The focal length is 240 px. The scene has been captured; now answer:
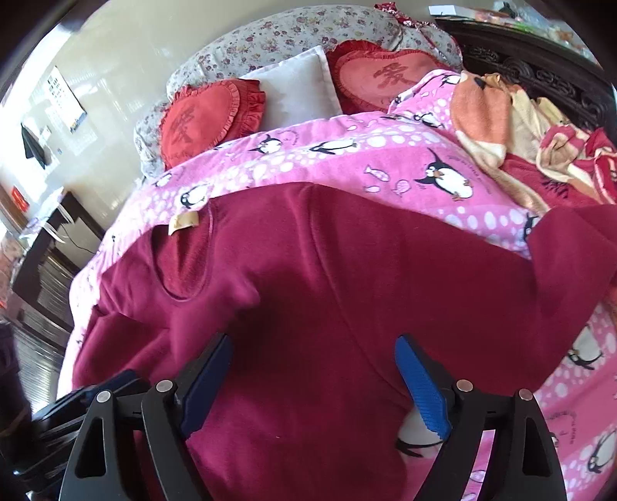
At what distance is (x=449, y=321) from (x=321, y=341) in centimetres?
8.7

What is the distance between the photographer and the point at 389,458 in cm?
11.3

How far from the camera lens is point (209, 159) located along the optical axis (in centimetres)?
32.9

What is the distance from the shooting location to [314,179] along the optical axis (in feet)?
0.709

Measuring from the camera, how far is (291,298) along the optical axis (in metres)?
0.171

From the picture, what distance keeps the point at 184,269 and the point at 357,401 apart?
199 mm

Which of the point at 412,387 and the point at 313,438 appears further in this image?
the point at 313,438

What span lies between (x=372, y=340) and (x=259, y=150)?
287mm

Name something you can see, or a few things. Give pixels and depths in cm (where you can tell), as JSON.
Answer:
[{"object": "pink penguin blanket", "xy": [386, 154], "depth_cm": 19.9}, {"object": "tan label", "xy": [184, 222], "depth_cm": 22.9}, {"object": "white pillow", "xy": [297, 89], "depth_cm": 51.2}, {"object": "dark table", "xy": [50, 247]}]

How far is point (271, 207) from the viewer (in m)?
0.196

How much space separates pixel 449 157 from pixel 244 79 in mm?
608

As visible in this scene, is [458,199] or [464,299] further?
[458,199]

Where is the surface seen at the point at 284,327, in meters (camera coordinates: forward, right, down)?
(0.166, -0.018, 0.038)

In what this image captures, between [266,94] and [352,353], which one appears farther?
[266,94]

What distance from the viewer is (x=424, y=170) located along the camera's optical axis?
18.9cm

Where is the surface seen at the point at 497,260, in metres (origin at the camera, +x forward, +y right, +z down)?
(0.155, 0.158, -0.011)

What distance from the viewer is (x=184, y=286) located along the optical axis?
0.715 ft

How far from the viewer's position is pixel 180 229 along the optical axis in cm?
22.9
